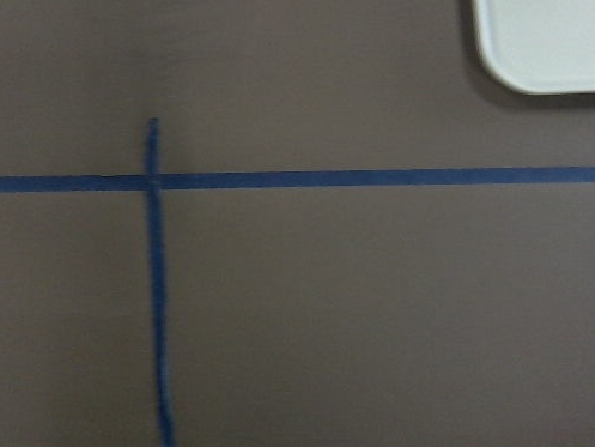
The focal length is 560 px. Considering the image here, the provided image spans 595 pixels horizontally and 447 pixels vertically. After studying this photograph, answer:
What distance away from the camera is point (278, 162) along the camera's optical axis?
33.6 centimetres

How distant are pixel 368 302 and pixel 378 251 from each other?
0.032 metres

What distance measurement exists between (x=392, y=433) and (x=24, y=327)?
0.227 metres

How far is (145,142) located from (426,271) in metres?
0.187

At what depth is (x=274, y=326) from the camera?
336 millimetres

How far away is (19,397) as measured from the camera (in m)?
0.331

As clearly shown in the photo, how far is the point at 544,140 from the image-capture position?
34.0 cm

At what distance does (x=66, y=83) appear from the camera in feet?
1.093

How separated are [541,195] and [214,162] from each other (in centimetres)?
20.1

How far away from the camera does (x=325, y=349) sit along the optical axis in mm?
337

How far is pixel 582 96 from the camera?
340 mm

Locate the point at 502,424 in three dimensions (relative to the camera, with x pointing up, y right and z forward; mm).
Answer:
(-121, 124, 339)

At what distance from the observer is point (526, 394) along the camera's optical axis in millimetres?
340

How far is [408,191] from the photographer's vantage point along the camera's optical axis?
1.110 feet

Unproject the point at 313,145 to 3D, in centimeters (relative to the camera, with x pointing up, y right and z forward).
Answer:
(4.7, 0.9, 33.7)

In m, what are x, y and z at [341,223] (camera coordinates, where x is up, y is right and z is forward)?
(0.000, 0.027, 0.337)

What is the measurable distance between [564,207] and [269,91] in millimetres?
194

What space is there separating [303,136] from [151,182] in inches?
3.76
